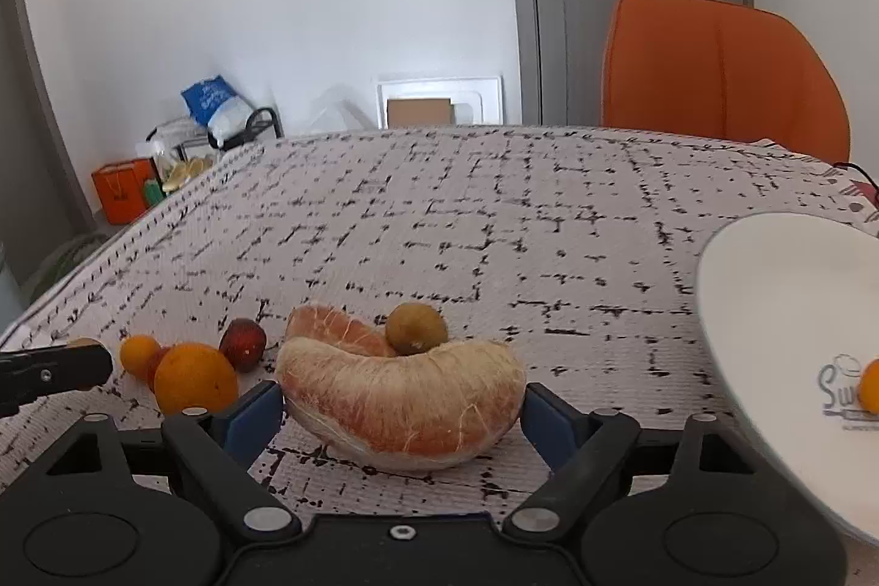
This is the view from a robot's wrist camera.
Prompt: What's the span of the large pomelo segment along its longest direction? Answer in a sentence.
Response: The longest visible dimension of the large pomelo segment is 6.7 cm.

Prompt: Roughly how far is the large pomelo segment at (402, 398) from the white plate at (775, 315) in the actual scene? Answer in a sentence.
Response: As the crow flies, the large pomelo segment to the white plate is 19.2 cm.

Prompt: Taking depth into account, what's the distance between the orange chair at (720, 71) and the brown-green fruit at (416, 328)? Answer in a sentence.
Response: The orange chair and the brown-green fruit are 70.2 cm apart.

